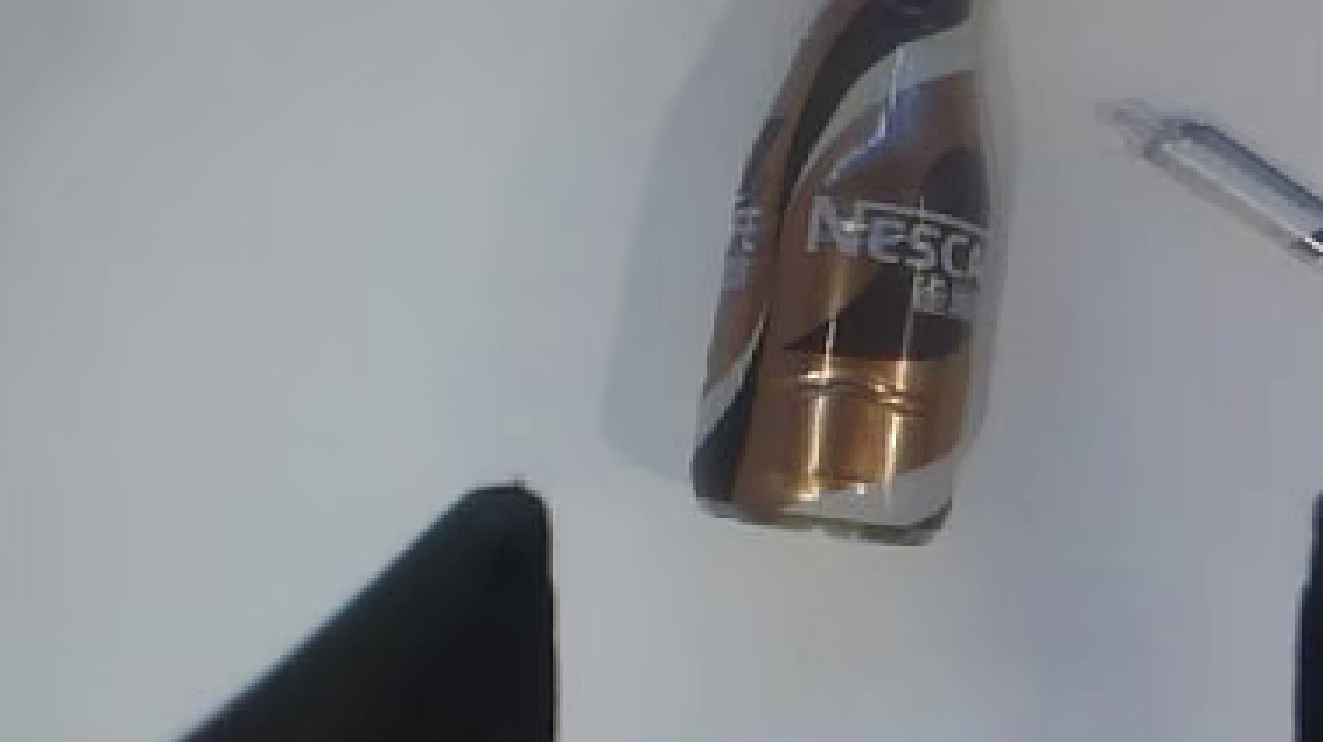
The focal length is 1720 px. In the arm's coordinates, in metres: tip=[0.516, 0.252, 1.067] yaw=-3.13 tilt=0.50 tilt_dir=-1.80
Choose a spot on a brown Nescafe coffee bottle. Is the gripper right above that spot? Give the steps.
Brown Nescafe coffee bottle: at (838, 400)
Going straight down, the gripper lands at: (765, 439)
Gap right in the picture ≈ 0.015 m
Gap up in the picture ≈ 0.008 m
Picture right, in the arm's axes = (cos(yaw), sin(yaw)) = (cos(-3.13), sin(-3.13)) = (-1.000, -0.012)
Picture up, in the arm's axes = (-sin(yaw), cos(yaw)) = (0.012, -1.000)
Move = gap right · picture right + gap up · picture up = 0.015 · (-1.000, -0.012) + 0.008 · (0.012, -1.000) = (-0.015, -0.008) m
New position = tip + move = (0.516, 0.252) + (-0.015, -0.008) = (0.501, 0.244) m
Distance to move = √((-0.015)² + (-0.008)²) = 0.017 m
Lined up (within 0.02 m)? 0.017 < 0.02, so yes
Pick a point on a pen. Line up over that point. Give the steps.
Pen: at (1233, 176)
Going straight down, the gripper lands at: (765, 439)
Gap right in the picture ≈ 0.116 m
Gap up in the picture ≈ 0.062 m
Picture right, in the arm's axes = (cos(yaw), sin(yaw)) = (cos(-3.13), sin(-3.13)) = (-1.000, -0.012)
Picture up, in the arm's axes = (-sin(yaw), cos(yaw)) = (0.012, -1.000)
Move = gap right · picture right + gap up · picture up = 0.116 · (-1.000, -0.012) + 0.062 · (0.012, -1.000) = (-0.115, -0.063) m
New position = tip + move = (0.516, 0.252) + (-0.115, -0.063) = (0.401, 0.189) m
Distance to move = √((-0.115)² + (-0.063)²) = 0.131 m
Lined up to begin with (within 0.02 m)? 0.131 ≥ 0.02, so no
